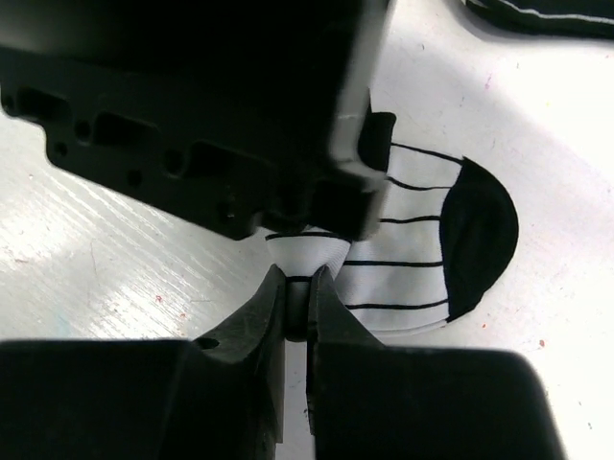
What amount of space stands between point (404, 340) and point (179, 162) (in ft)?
0.421

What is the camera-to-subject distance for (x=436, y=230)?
0.162 m

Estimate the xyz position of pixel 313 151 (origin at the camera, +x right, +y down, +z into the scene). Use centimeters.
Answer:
(0.0, -1.1, 5.3)

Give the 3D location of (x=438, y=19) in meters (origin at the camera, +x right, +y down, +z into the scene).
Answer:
(0.061, -0.103, 0.184)

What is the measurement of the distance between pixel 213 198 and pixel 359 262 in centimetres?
9.8

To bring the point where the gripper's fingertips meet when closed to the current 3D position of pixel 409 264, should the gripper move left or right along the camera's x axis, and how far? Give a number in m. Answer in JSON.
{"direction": "right", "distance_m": 0.045}

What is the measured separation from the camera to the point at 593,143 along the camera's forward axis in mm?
183

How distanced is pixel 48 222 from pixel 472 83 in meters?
0.198

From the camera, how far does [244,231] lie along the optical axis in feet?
0.214

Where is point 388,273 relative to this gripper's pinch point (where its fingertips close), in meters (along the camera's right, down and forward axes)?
(0.036, 0.000, 0.007)

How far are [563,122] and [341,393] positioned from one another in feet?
0.671

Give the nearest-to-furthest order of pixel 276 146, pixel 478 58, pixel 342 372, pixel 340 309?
1. pixel 342 372
2. pixel 276 146
3. pixel 340 309
4. pixel 478 58

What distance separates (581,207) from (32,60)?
0.687 ft

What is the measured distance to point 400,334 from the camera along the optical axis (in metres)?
0.158

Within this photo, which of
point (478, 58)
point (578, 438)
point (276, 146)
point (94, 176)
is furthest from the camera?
point (478, 58)

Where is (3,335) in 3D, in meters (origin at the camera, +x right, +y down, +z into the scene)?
(-0.119, 0.041, 0.142)

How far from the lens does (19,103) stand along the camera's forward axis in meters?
0.070

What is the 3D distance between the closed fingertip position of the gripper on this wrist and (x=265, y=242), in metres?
0.021

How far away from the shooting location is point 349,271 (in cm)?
15.4

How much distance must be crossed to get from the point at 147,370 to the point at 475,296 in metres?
0.155

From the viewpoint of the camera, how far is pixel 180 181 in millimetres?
66

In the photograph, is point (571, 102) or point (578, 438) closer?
point (578, 438)

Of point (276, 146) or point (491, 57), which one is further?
point (491, 57)

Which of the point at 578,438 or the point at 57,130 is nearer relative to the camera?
the point at 57,130

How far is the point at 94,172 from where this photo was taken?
74 millimetres

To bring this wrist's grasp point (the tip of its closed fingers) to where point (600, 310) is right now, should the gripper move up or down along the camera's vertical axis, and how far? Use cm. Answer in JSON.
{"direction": "down", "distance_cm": 1.9}

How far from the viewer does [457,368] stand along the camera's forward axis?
0.032 metres
